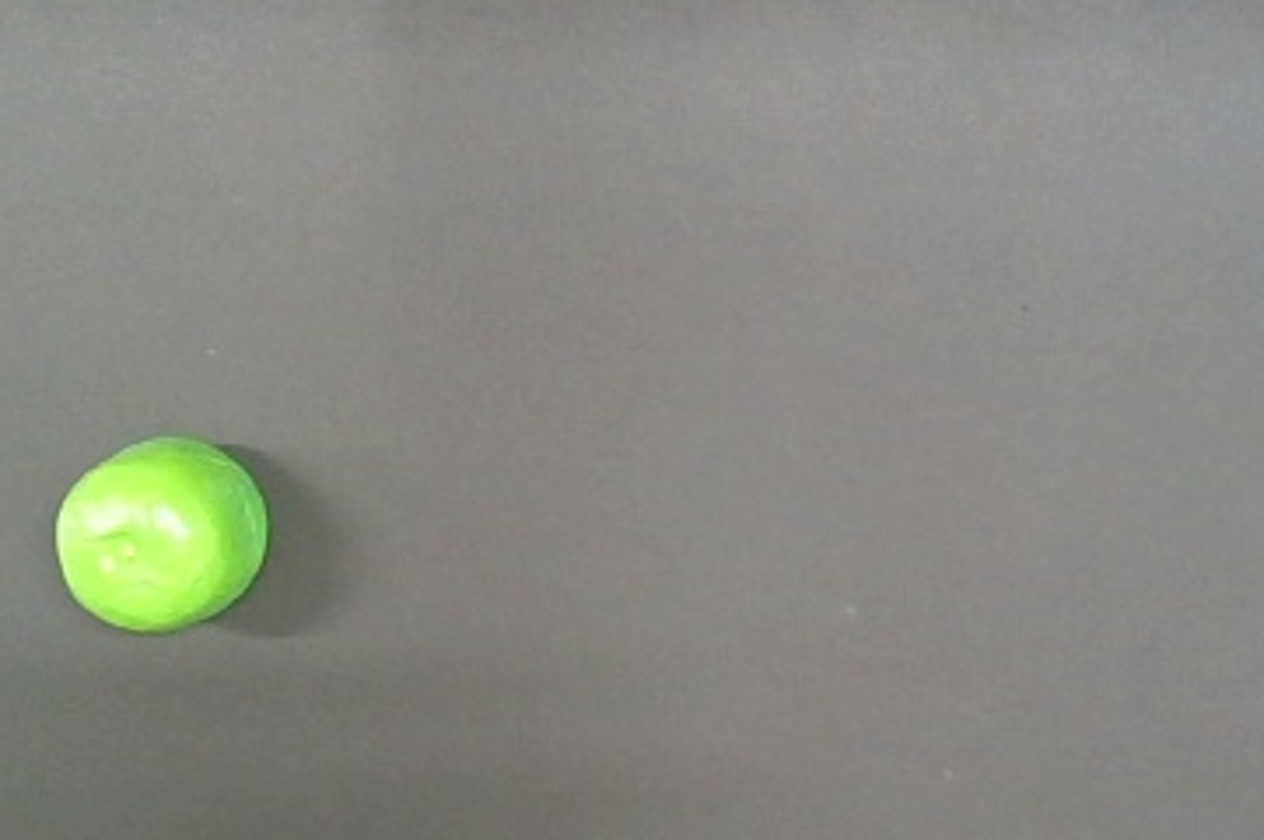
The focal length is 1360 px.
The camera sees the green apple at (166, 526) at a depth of 51.7 cm.
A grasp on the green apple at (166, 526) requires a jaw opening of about 8.1 cm.
